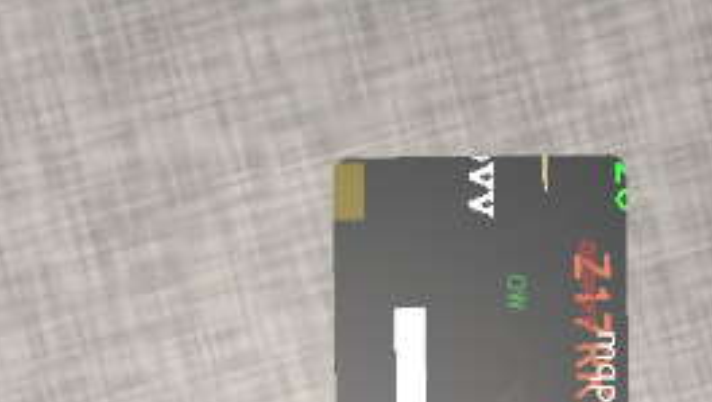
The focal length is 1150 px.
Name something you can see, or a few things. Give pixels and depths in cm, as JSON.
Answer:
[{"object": "card", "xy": [481, 389], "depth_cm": 21.2}]

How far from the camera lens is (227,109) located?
0.21 m

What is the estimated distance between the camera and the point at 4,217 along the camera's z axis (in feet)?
0.68

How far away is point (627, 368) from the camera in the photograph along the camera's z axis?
213mm

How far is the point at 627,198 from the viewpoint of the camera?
21.3 cm

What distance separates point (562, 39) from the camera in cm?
21.1

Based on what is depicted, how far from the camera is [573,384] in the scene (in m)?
0.21

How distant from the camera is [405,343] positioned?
211 millimetres

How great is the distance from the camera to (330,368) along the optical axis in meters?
0.21
